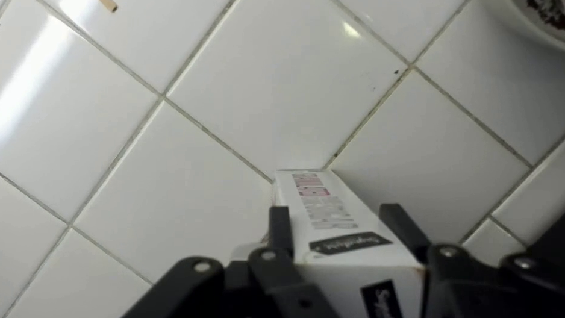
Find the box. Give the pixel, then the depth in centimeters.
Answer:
(349, 247), 14.2 centimeters

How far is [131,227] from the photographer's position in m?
0.294

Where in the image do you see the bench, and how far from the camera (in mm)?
[173, 210], 293 mm

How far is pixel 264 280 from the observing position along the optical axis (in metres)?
0.112

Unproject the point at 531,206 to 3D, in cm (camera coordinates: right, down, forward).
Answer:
(16.1, 3.1, 29.6)

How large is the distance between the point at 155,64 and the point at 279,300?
21.8 centimetres

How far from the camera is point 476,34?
0.912ft

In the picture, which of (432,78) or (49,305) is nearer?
(432,78)

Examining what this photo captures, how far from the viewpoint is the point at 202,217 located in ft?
0.964

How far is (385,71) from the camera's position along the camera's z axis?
28.1cm

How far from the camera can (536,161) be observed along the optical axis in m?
0.291

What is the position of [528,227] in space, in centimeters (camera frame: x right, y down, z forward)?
(16.0, 4.6, 29.8)

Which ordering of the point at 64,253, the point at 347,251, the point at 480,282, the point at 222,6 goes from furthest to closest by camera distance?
1. the point at 64,253
2. the point at 222,6
3. the point at 347,251
4. the point at 480,282

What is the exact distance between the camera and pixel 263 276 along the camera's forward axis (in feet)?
0.377

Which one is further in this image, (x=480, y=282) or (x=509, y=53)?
(x=509, y=53)

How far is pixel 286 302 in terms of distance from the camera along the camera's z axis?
9.6 centimetres

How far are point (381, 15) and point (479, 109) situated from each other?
85 mm

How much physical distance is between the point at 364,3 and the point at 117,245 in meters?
0.224

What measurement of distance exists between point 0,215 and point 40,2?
0.145 metres
